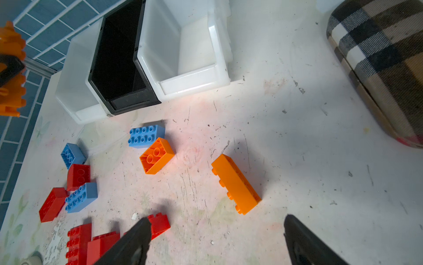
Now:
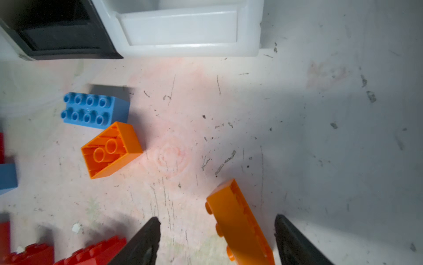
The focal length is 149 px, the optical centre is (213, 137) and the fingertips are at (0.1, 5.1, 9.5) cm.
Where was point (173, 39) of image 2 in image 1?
[186, 86]
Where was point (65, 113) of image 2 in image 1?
[130, 140]
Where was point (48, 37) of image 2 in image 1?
[123, 101]
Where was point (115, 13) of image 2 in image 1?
[158, 81]
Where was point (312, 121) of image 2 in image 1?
[271, 112]
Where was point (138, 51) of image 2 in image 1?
[169, 96]
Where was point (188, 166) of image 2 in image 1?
[202, 157]
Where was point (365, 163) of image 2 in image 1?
[307, 129]
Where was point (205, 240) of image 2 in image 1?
[218, 203]
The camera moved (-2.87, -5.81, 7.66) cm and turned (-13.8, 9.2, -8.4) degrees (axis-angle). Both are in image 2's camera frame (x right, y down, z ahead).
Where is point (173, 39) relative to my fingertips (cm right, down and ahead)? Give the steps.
In image 1: (186, 86)
Lens distortion: small
Without the rotation = (186, 86) rotated by (13.8, -9.2, 8.4) degrees = (167, 32)
Disparity in y = 32 − 39 = -7 px, too small to triangulate
Depth ≈ 12.2 cm
Right of the camera ≈ -3.3 cm
Down from the camera ≈ -7.5 cm
Offset = (right, down, depth) − fingertips = (-3.3, -7.5, 12.2) − (0.1, 5.1, 9.5) = (-3.4, -12.6, 2.7) cm
Would closing now pinch that exact spot? no
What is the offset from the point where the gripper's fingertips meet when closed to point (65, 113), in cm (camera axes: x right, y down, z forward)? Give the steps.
In image 1: (130, 140)
Lens distortion: small
Without the rotation = (130, 140) rotated by (13.8, -9.2, 8.4) degrees = (95, 86)
Disparity in x = 95 − 65 = 30 px
Pixels from centre = 95 − 213 = -118 px
Depth = (focal length × move right − pixels from centre × move ahead) / disparity = (149 × (-2.87) − (-118) × 7.66) / 30 = (-427.63 − (-903.88)) / 30 = 476.25 / 30 = 15.9 cm
Right of the camera ≈ -15.8 cm
Down from the camera ≈ -2.4 cm
Offset = (right, down, depth) − fingertips = (-15.8, -2.4, 15.9) − (0.1, 5.1, 9.5) = (-15.9, -7.5, 6.4) cm
Would closing now pinch that exact spot? no
